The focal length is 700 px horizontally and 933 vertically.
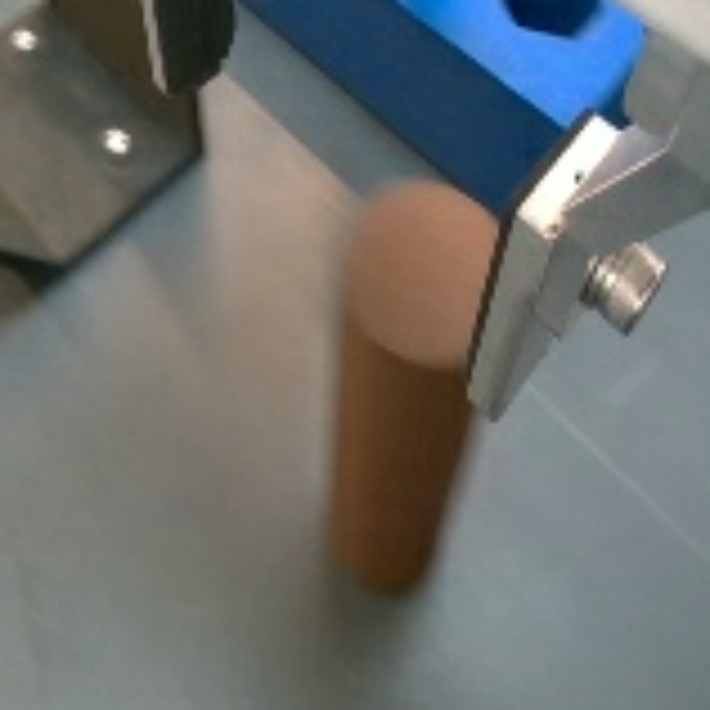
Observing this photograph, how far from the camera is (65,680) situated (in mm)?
212

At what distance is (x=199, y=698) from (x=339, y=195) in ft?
0.543

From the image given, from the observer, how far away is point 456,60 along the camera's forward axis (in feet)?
0.916

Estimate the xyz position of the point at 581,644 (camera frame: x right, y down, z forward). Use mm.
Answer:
(71, 69, 229)

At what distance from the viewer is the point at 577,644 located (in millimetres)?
229

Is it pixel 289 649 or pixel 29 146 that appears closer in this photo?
pixel 289 649

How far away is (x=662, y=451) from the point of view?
261mm

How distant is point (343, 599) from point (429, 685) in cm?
3.3

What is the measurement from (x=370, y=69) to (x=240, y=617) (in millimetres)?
190

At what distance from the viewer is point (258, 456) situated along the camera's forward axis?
0.249 meters

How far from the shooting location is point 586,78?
27.1 cm

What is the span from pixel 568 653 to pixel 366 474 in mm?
90

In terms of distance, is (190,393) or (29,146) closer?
(190,393)

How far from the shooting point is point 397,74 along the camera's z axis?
12.02 inches

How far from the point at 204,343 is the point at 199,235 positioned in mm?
42

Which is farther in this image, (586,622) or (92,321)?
(92,321)

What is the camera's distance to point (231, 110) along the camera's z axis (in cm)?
32.5

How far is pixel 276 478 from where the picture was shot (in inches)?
9.69

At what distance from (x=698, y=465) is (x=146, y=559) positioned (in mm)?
195

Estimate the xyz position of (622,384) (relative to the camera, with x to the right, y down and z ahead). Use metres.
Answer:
(0.100, 0.008, 0.273)

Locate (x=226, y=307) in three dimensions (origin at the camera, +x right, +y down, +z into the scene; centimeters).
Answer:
(-5.1, -1.4, 27.6)

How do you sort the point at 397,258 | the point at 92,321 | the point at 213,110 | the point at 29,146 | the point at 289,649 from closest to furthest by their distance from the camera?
the point at 397,258, the point at 289,649, the point at 92,321, the point at 29,146, the point at 213,110

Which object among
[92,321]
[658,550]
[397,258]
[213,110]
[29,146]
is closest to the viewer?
[397,258]
